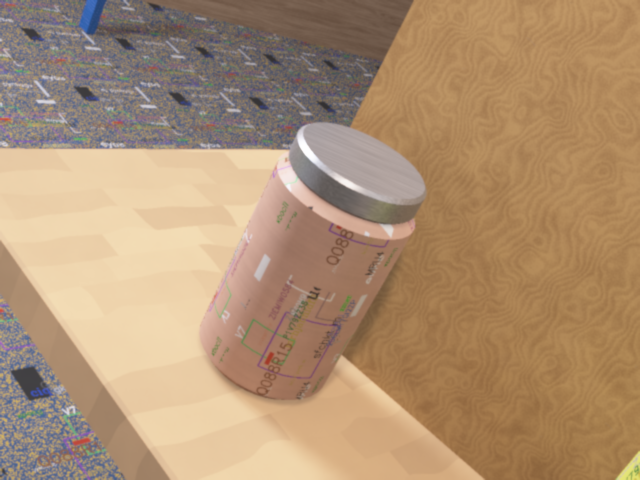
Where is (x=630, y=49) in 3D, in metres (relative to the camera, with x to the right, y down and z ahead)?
(0.142, -0.087, 0.425)

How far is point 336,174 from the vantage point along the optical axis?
1.387 feet

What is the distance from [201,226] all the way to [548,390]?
0.806 ft

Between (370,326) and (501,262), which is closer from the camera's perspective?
(501,262)

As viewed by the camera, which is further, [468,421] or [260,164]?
[260,164]

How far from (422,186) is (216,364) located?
140 millimetres

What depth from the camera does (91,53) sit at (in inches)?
111.02

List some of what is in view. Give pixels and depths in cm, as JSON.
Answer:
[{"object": "jar", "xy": [311, 261], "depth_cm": 43.7}]

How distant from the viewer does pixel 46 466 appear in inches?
57.50

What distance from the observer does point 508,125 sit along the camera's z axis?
464 millimetres

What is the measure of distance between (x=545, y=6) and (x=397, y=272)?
0.533 ft

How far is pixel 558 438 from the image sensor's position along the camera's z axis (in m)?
0.48

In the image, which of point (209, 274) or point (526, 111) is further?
point (209, 274)

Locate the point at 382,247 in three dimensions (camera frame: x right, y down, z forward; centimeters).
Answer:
(3.0, 0.4, 43.9)

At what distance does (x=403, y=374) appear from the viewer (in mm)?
526

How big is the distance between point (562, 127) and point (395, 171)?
0.08m

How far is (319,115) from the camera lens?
3.21 m

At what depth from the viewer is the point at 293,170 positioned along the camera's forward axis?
44.1 cm
